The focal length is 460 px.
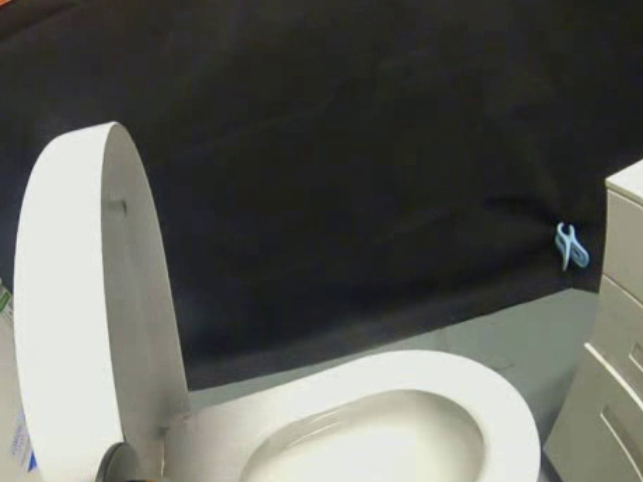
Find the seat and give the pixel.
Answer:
[395,471]

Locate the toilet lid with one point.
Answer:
(90, 304)

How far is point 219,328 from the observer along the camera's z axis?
4.430ft

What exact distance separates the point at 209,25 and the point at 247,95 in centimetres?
20.6

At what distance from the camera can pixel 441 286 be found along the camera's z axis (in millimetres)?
1444

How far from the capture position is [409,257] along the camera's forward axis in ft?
4.445

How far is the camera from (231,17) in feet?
3.008

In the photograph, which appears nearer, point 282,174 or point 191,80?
point 191,80

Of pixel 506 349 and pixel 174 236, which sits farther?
pixel 506 349

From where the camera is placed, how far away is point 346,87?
1.063 m

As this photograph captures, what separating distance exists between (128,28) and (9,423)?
0.929 metres

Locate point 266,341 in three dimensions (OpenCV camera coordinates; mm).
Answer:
(-165, 359, 1419)

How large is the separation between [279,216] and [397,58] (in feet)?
1.872

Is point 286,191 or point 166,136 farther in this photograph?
point 286,191

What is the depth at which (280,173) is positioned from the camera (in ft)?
3.713

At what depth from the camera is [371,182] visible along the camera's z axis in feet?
3.944

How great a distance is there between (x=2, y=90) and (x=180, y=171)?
1.611 ft

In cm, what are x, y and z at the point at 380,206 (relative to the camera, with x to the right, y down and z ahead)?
(16.5, -10.6, 124.5)

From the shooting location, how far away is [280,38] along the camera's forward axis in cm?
97.0
